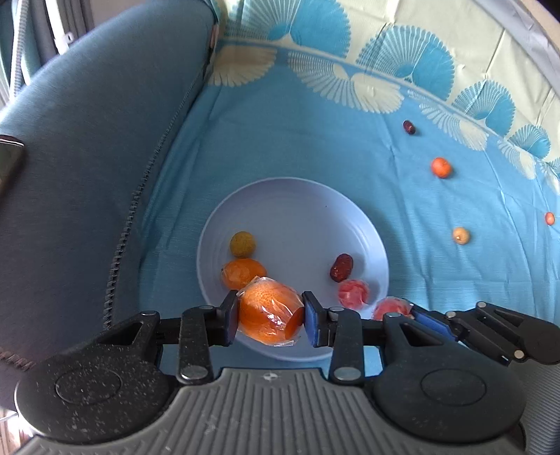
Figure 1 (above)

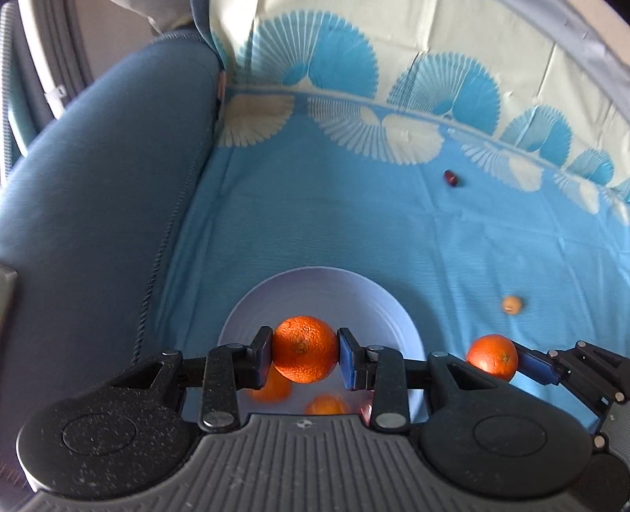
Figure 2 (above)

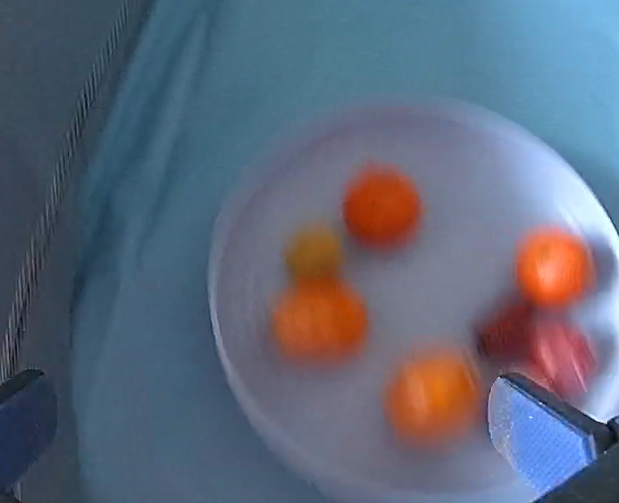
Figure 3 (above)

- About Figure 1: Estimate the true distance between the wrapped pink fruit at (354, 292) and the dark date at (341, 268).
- 1.2 inches
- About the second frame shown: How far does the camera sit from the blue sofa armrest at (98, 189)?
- 7.8 inches
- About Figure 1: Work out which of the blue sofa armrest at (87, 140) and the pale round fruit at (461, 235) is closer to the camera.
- The blue sofa armrest
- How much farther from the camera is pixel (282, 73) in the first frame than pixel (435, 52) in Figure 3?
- 2.9 inches
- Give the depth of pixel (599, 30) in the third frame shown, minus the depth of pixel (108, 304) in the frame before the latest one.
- 8.2 inches
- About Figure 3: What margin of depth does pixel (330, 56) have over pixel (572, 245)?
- 3.1 inches
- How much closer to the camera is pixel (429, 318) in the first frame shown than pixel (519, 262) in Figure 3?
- 6.2 inches
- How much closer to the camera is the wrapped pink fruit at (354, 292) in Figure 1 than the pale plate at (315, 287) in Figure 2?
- 2.4 inches
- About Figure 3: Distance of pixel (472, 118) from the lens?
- 12.8 inches
